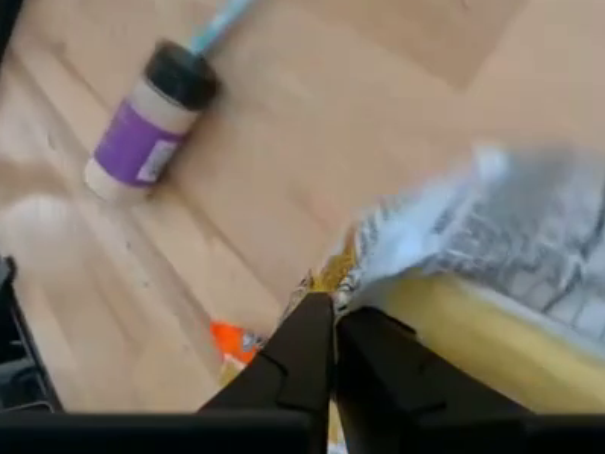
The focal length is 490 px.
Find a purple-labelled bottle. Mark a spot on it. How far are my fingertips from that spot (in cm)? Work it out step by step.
Where the fingertips would meet: pixel (326, 312), depth ≈ 10.9 cm
Purple-labelled bottle: pixel (166, 102), depth ≈ 31.0 cm
Ahead = object depth - fingertip depth = 31.0 - 10.9 = 20.1 cm
Right of the fingertips ≈ -8.2 cm
Down from the fingertips ≈ -9.8 cm
Distance = sqrt(ahead^2 + right^2 + down^2) = sqrt(20.1^2 + (-8.2)^2 + (-9.8)^2) = 23.8 cm
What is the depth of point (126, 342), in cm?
36.9
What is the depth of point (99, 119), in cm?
43.4
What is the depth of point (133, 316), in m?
0.367
